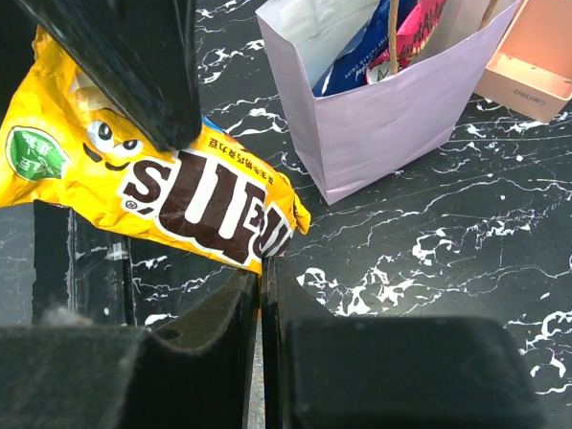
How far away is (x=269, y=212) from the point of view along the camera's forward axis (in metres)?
0.13

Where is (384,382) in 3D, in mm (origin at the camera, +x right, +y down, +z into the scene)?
(8, 14, 31)

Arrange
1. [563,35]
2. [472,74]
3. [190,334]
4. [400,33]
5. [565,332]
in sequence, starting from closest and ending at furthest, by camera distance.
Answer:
[190,334], [400,33], [472,74], [565,332], [563,35]

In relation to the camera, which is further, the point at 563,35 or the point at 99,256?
the point at 99,256

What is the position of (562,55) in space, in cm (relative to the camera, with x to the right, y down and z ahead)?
(28.9, -16.6, 39.4)

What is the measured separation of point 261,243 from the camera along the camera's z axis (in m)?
0.12

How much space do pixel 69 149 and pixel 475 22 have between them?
28.2cm

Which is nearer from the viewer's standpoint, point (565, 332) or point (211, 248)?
point (211, 248)

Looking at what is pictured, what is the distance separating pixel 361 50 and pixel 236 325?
0.790ft

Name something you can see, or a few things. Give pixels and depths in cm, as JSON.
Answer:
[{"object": "pink-red packet", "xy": [422, 26], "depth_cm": 24.8}, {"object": "paper bag", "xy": [398, 122], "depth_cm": 27.8}, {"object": "blue packet", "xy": [369, 45], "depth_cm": 27.2}]

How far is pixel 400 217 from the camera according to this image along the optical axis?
0.40 meters

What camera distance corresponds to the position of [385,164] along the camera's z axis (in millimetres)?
358

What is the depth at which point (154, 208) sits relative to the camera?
0.329 ft

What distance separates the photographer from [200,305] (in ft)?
0.30

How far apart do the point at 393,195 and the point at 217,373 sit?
14.61 inches

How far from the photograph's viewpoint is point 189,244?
108mm

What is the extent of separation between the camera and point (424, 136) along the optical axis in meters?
0.34

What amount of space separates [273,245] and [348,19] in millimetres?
241
